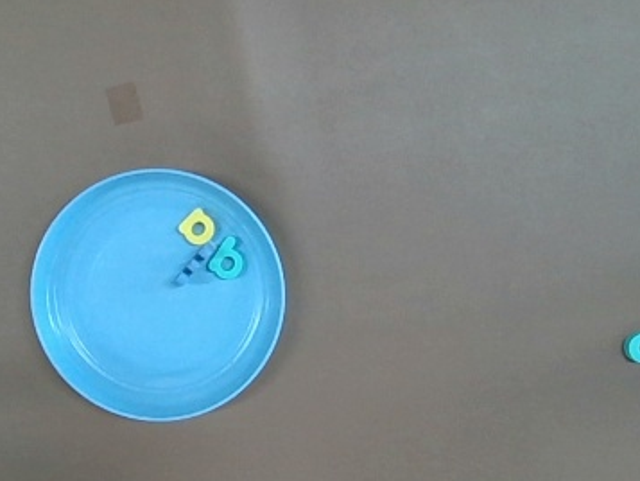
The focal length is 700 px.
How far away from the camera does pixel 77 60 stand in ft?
1.748

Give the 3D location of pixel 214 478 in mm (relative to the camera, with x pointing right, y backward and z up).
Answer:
(-88, -562, -198)

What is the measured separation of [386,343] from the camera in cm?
57.7

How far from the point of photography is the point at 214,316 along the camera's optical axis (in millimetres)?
551

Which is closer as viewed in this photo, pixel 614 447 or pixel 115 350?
pixel 115 350

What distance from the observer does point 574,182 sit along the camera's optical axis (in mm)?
592

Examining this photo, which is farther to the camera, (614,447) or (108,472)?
(614,447)

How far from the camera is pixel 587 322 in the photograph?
59.8 cm

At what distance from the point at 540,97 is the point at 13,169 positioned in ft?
1.383

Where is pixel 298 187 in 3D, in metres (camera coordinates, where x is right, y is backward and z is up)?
(-0.019, -0.561, 0.041)

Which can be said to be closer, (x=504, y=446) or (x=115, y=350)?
(x=115, y=350)

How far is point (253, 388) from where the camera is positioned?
563 millimetres

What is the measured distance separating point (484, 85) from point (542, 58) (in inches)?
1.95

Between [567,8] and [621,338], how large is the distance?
268mm

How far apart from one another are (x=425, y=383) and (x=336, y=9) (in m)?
0.307

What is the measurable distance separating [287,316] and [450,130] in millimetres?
197

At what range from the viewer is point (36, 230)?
53.3 cm

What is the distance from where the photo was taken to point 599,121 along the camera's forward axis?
592mm

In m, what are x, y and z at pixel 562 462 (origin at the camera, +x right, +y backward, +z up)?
(0.202, -0.601, -0.187)

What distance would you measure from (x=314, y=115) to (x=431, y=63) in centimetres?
10.0

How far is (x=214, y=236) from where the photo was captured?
1.793 feet
